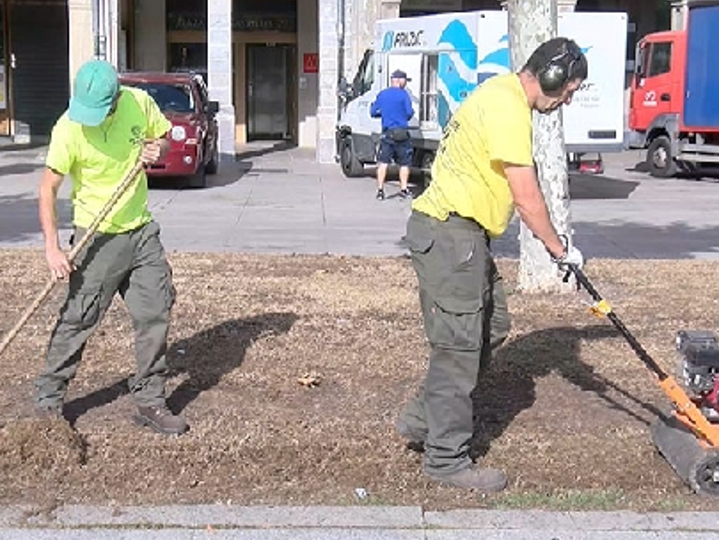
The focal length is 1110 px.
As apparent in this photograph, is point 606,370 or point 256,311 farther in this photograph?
point 256,311

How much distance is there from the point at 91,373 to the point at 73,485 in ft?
5.53

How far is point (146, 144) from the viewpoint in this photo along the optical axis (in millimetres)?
5366

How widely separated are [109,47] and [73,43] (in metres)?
0.75

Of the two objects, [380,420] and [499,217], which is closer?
[499,217]

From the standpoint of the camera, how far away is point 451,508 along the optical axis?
4.71 meters

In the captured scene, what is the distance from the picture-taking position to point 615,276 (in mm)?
9791

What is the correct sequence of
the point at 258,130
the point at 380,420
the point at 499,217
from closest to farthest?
the point at 499,217, the point at 380,420, the point at 258,130

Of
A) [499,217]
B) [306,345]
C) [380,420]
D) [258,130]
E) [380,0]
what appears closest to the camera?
[499,217]

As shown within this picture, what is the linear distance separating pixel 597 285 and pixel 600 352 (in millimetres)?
2293

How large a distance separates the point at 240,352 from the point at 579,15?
38.6ft

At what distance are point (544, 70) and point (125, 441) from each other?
2612 mm

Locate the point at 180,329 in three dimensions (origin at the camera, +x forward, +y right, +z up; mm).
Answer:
(7542, -1222, -405)

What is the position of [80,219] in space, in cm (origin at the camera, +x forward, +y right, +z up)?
(535, -135, 24)

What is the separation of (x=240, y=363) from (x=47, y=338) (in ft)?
4.69

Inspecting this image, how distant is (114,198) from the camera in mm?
5143

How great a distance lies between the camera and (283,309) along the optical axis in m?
8.19

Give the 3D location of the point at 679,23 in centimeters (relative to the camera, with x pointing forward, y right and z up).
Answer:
(2456, 703, 541)

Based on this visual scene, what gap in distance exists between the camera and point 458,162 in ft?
15.8

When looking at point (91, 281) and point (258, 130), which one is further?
point (258, 130)

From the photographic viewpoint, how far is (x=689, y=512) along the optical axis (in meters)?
4.72

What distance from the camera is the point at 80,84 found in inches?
199

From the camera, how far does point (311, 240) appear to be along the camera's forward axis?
12342mm
